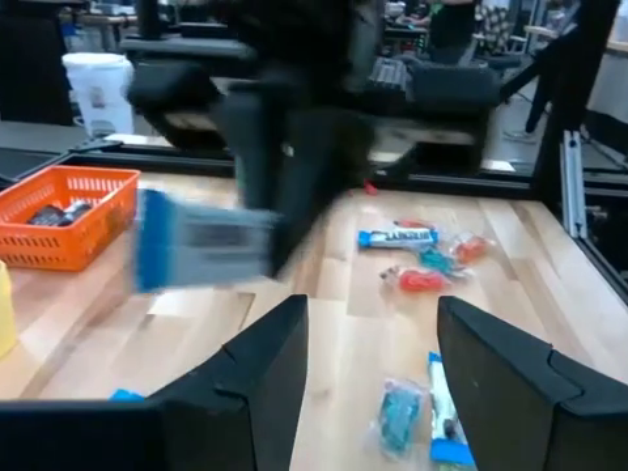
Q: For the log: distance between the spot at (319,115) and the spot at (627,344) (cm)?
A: 34.4 centimeters
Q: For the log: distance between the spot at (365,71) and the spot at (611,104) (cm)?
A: 426.0 centimeters
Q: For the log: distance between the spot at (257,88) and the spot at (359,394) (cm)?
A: 21.6 centimeters
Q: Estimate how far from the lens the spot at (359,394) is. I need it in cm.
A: 30.1 centimeters
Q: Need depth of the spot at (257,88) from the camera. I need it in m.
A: 0.204 meters
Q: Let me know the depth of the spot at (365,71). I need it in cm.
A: 20.7 centimeters
